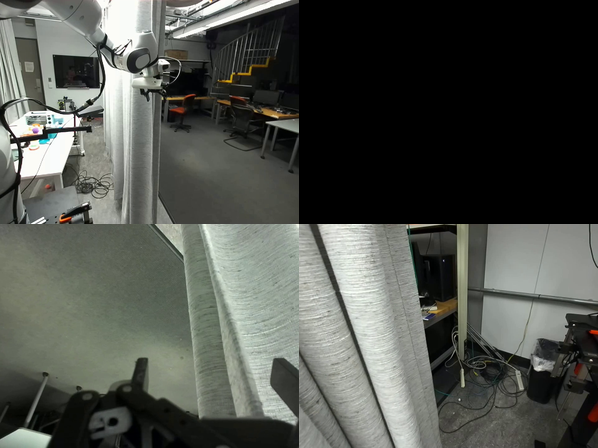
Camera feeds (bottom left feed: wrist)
how much further is the spot at pixel (41, 314) than the spot at pixel (123, 270) from the cam
Round it. Use a full sentence. -> Relative to the spot at pixel (123, 270), the spot at pixel (41, 314) is further back by 41cm.
Does the spot at pixel (143, 276) or the spot at pixel (186, 317) sit farther from the camera? Use a full sentence. -> Depth comparison of the spot at pixel (143, 276) and the spot at pixel (186, 317): the farther is the spot at pixel (186, 317).
Range to the spot at pixel (7, 382)? Round it. Use a full sentence. -> The distance between the lens and the spot at pixel (7, 382) is 322cm.
How far into the scene is the spot at pixel (74, 405), counting from the camera? Round it. Use a full sentence. -> Looking through the camera, the spot at pixel (74, 405) is about 10cm away.
depth from camera for the spot at pixel (254, 423)
Round it. Use a full sentence. -> Relative to the camera, the spot at pixel (254, 423) sits at a depth of 9cm.
Measure the straight-line distance from the spot at pixel (143, 276) to the spot at pixel (41, 314). Round it. Use a full sentence. -> Measured in 3D, the distance from the spot at pixel (143, 276) to the spot at pixel (41, 314) is 108cm.
